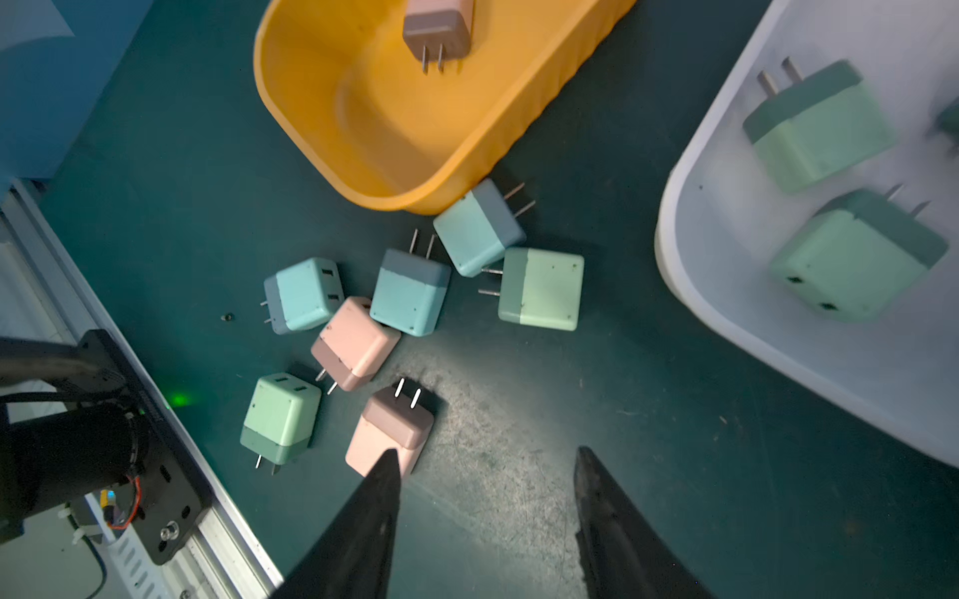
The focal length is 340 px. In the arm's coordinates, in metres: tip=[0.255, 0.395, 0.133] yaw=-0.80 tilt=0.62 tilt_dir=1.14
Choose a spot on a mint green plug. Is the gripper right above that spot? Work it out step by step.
Mint green plug: pixel (817, 128)
Spot straight below the gripper: (537, 394)
Offset right in the picture ≈ 0.139 m
Offset up in the picture ≈ 0.129 m
Picture right, in the arm's axes = (cos(yaw), sin(yaw)) = (cos(-0.80), sin(-0.80)) = (0.697, -0.717)
Picture up, in the arm's axes = (-sin(yaw), cos(yaw)) = (0.717, 0.697)
Move = offset right × picture right + offset up × picture up = 0.139 × (0.697, -0.717) + 0.129 × (0.717, 0.697) = (0.189, -0.010) m
Goal = tip + move = (0.255, 0.395) + (0.189, -0.010) = (0.444, 0.385) m
Length of the move = √(0.189² + (-0.010)²) = 0.189 m
Lined up (within 0.02 m)? 0.189 ≥ 0.02, so no
